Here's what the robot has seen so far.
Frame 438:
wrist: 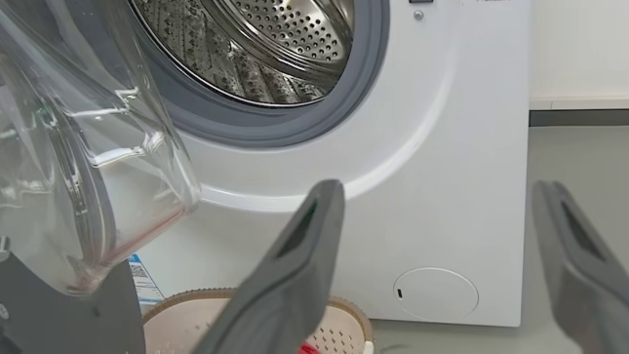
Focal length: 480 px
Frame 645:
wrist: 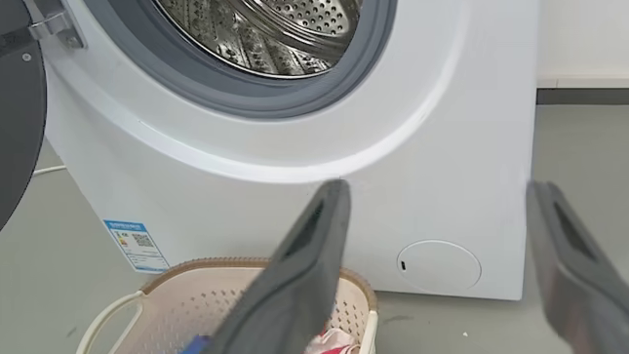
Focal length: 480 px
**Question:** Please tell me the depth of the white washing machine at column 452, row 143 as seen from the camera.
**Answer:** 49.6 cm

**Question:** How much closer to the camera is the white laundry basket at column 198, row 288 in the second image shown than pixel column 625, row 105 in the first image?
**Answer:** 27.5 cm

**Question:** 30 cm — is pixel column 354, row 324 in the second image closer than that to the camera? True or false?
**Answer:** false

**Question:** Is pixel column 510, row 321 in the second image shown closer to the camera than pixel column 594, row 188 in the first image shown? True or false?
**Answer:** true

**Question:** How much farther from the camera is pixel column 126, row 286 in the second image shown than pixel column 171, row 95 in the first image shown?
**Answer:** 27.6 cm

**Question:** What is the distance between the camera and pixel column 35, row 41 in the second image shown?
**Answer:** 56.9 cm

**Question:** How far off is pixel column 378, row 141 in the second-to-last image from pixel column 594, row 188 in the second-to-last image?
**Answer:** 57.0 cm

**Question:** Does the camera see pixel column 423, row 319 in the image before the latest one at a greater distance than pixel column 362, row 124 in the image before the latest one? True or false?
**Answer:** true

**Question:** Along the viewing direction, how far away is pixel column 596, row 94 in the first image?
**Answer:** 96.6 cm

